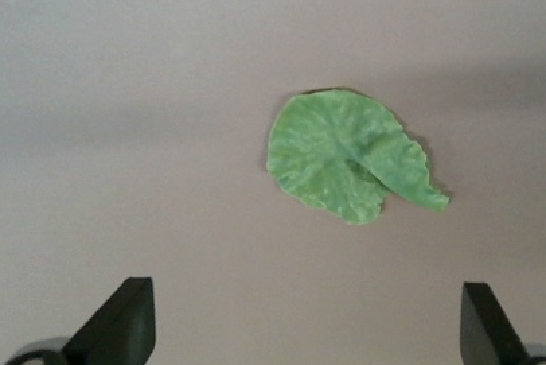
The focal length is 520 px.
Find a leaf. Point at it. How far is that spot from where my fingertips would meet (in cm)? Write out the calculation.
Where the fingertips would meet: pixel (309, 308), depth: about 16.4 cm
Leaf: pixel (342, 151), depth: about 39.4 cm
Forward = object depth - fingertip depth = 39.4 - 16.4 = 23.0 cm
Right of the fingertips: about 1.1 cm
Down from the fingertips: about -3.2 cm
Straight-line distance = sqrt(forward^2 + right^2 + down^2) = sqrt(23.0^2 + 1.1^2 + (-3.2)^2) = 23.2 cm
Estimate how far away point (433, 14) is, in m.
0.360
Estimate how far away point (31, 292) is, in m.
0.461
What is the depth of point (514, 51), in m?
0.366
